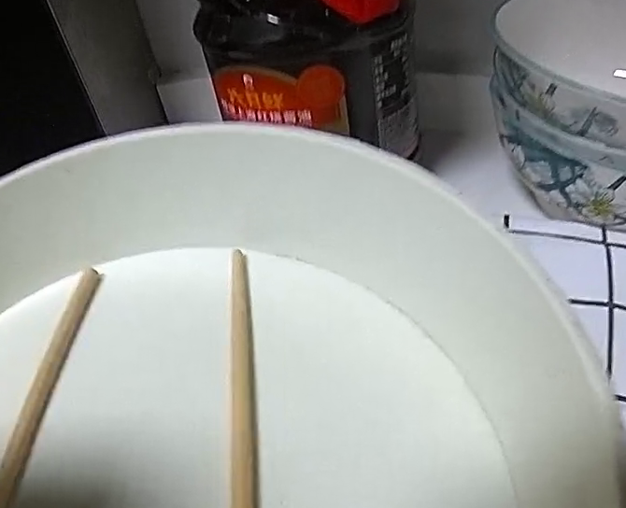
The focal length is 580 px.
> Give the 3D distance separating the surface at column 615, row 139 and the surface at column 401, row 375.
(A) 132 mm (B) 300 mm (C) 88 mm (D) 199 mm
(A) 132 mm
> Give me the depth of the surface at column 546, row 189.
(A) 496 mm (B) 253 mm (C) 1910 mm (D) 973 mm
(B) 253 mm
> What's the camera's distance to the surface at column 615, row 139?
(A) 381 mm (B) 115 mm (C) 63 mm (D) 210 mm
(D) 210 mm
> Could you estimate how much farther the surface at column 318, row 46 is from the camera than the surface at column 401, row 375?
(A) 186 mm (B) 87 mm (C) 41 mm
(C) 41 mm
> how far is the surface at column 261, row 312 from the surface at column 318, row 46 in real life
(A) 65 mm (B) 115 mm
(B) 115 mm
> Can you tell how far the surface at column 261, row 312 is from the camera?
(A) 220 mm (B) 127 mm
(A) 220 mm
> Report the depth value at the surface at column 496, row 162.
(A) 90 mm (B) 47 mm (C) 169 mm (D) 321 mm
(D) 321 mm
